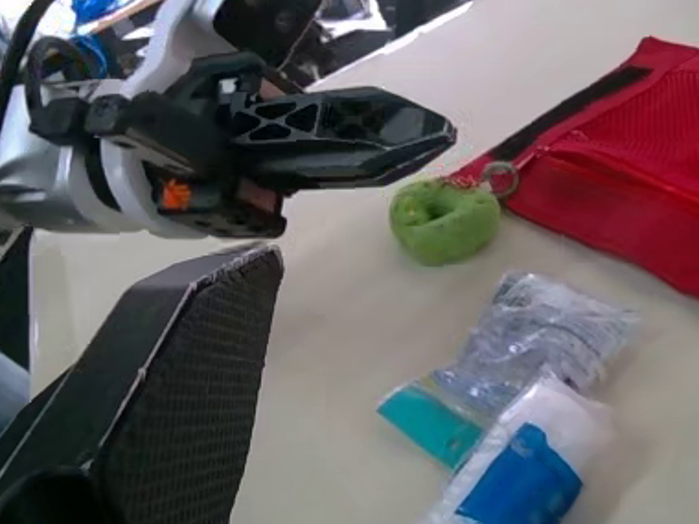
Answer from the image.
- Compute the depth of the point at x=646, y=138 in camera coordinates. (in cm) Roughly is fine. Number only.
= 39
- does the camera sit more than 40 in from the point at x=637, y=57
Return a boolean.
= false
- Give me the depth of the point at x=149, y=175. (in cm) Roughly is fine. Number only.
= 28
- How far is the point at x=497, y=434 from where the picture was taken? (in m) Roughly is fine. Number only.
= 0.25
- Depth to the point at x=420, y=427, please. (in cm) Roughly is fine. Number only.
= 29
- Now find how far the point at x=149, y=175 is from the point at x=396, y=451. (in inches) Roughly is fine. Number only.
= 6
